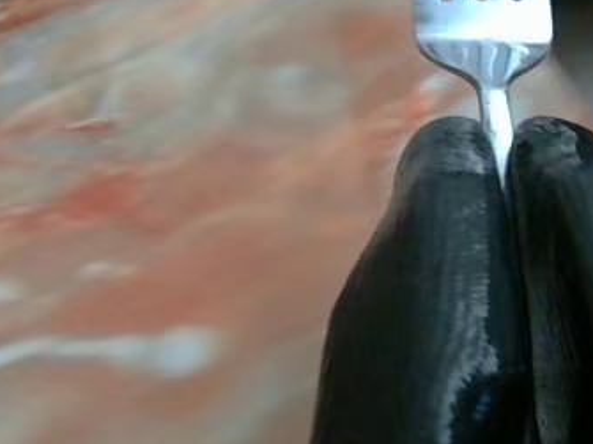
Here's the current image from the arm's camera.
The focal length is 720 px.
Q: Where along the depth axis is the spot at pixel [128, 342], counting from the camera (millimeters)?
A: 200mm.
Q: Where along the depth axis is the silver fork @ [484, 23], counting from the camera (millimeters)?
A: 119mm.
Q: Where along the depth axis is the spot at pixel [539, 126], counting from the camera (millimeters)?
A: 89mm.
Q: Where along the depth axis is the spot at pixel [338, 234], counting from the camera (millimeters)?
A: 212mm.
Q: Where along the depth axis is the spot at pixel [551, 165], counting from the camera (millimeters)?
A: 76mm.
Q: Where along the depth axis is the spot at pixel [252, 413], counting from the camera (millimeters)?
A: 172mm.
